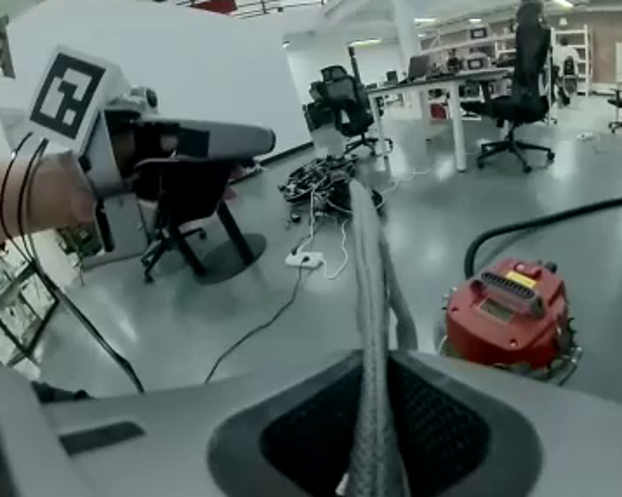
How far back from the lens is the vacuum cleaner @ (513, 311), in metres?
The vacuum cleaner @ (513, 311) sits about 0.365 m away.
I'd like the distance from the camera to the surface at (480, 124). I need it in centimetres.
About 277.5 cm.
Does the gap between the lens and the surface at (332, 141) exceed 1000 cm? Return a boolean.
false
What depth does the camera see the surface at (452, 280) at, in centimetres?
I'd say 99.2 cm.
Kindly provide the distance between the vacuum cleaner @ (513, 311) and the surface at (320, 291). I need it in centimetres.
The distance is about 97.3 cm.
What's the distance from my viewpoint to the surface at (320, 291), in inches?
Close to 50.6 in.
